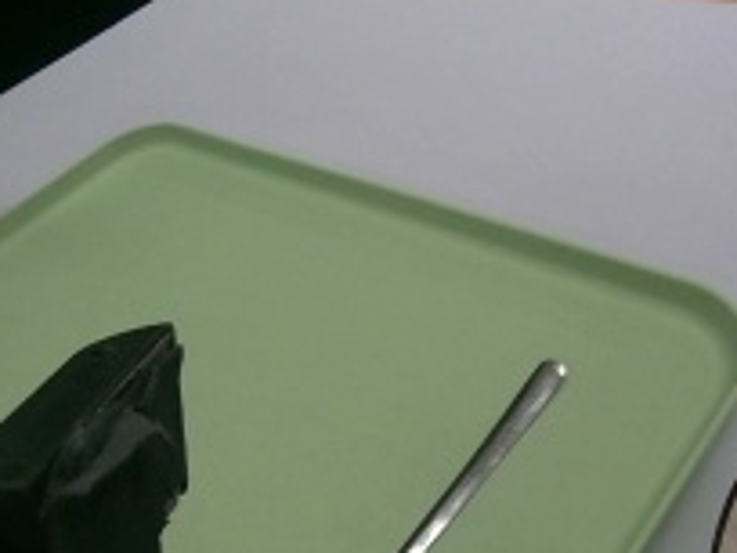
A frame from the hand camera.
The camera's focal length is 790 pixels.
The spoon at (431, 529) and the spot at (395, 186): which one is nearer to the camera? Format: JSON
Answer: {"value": "spoon at (431, 529)"}
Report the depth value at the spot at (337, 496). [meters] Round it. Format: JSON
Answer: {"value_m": 0.26}
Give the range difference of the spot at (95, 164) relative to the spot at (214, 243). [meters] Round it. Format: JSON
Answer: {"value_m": 0.08}
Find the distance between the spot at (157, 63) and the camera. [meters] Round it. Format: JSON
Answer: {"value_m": 0.58}
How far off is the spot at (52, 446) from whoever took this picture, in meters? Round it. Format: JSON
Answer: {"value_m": 0.07}
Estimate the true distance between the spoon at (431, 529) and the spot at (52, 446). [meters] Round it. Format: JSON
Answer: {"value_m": 0.19}
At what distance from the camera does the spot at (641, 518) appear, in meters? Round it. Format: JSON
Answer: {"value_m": 0.23}
